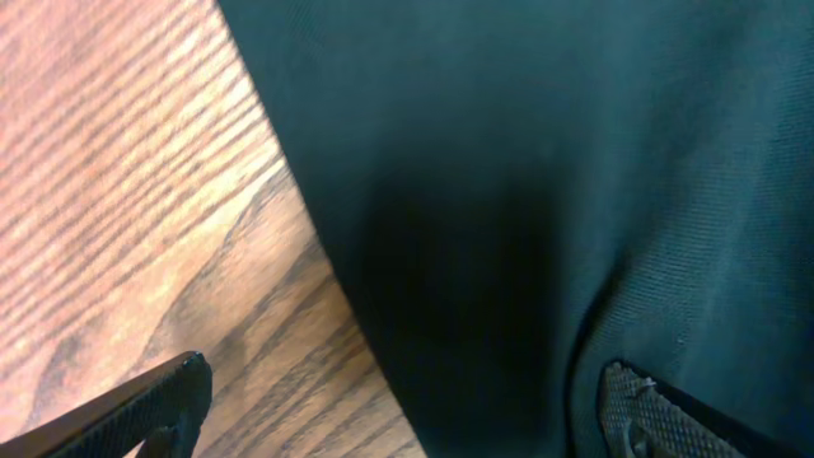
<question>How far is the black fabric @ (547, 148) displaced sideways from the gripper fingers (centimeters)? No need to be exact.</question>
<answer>right by 3 centimetres</answer>
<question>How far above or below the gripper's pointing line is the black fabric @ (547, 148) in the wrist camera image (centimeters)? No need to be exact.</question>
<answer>up by 5 centimetres</answer>
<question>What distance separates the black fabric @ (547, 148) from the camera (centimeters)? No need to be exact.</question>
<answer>approx. 10 centimetres</answer>
